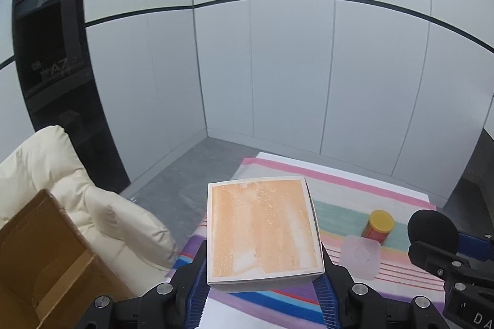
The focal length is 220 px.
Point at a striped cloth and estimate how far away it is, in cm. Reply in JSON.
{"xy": [345, 202], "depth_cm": 51.1}
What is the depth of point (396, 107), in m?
0.912
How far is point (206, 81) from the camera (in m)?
1.367
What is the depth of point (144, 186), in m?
1.264
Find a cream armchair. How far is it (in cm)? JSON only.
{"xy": [131, 240], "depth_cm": 42.4}
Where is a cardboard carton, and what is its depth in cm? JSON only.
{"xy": [263, 240], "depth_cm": 9.3}
